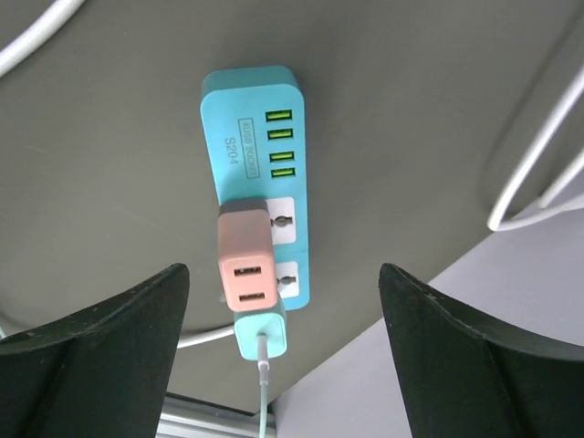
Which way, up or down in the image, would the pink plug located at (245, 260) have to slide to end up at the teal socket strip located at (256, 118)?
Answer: up
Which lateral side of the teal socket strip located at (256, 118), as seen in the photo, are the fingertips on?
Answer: right
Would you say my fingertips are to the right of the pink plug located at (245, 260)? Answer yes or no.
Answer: yes
